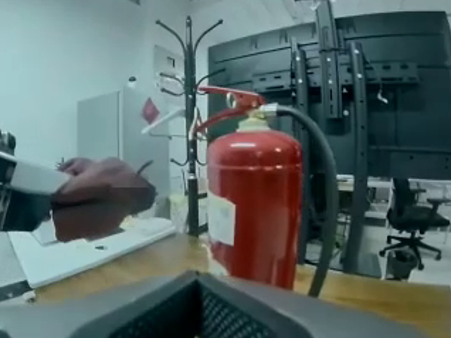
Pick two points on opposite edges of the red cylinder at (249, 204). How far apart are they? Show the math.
Actual size ≈ 11.0 cm
Edges: (209, 204), (299, 204)
Apparent size = 299 − 209 = 90 px
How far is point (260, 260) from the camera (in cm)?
23.5
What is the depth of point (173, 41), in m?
2.241
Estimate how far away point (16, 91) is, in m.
1.246
